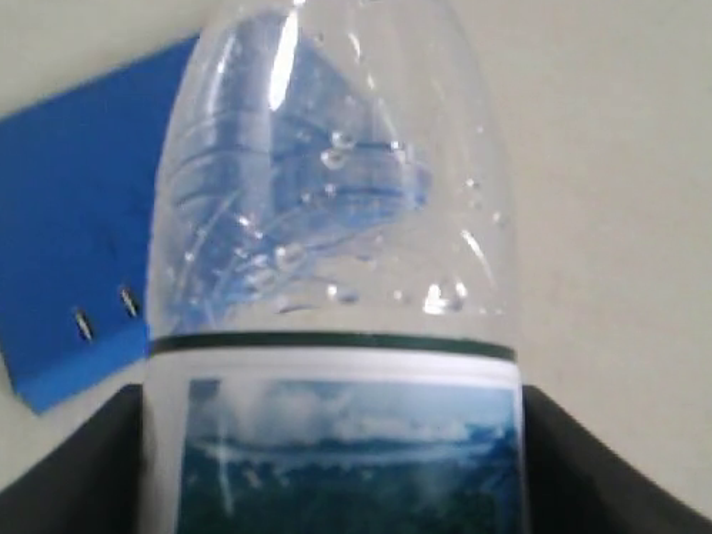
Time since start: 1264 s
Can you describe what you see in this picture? A clear plastic bottle with a scenic blue-green label and droplets inside is held close to the camera, with a flat blue object behind it on a pale surface.
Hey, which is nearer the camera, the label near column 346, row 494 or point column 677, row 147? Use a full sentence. Looking at the label near column 346, row 494 and point column 677, row 147, the camera sits closer to the label near column 346, row 494.
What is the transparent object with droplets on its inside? It is a bottle.
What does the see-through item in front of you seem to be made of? It seems to be made of clear plastic.
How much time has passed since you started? 1264 seconds
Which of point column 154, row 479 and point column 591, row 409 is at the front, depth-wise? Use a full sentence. Measured from the camera, the closer of point column 154, row 479 and point column 591, row 409 is point column 154, row 479.
